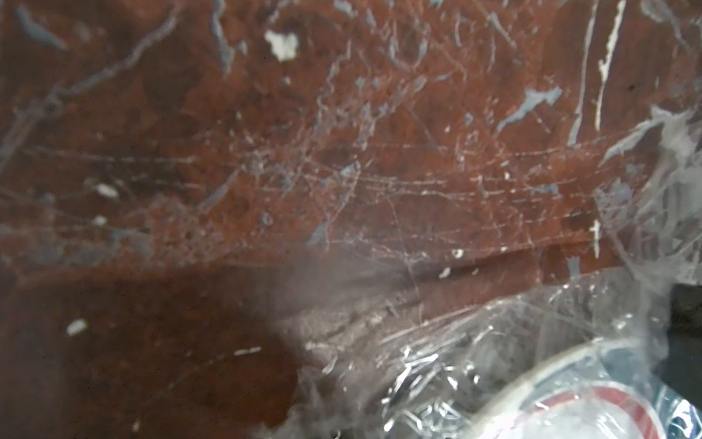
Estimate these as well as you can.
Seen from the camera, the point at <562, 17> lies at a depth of 0.10 metres.
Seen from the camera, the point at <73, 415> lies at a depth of 0.07 metres.
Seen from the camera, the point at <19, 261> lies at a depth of 0.06 metres.
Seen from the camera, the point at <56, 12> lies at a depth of 0.06 metres.
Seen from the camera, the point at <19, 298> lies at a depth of 0.06 metres.
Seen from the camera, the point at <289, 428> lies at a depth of 0.09 metres.
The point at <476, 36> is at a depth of 0.09 metres.
